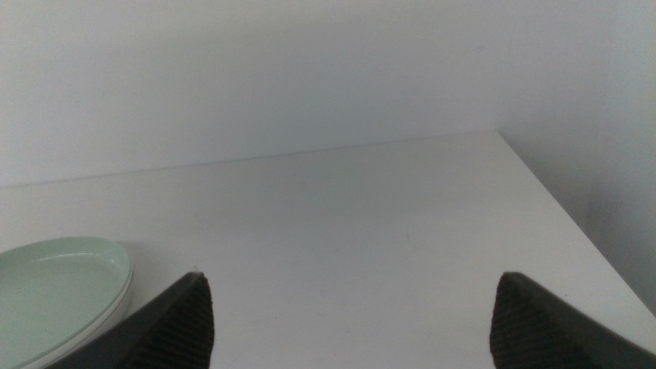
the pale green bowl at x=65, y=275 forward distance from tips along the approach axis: 285 mm
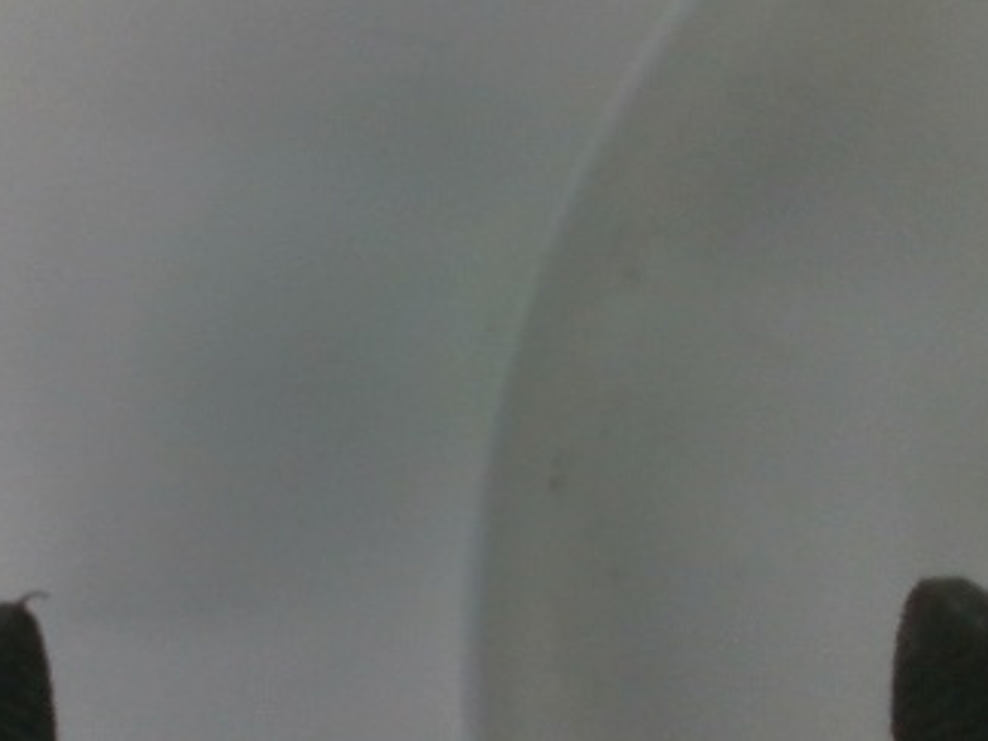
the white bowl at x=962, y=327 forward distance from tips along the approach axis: 37 mm
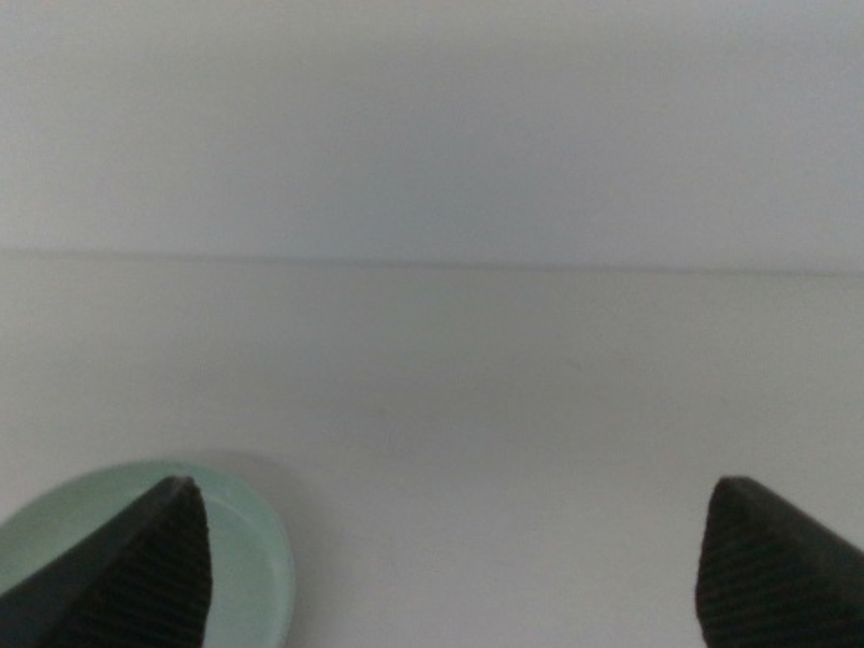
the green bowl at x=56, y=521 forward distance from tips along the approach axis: 305 mm
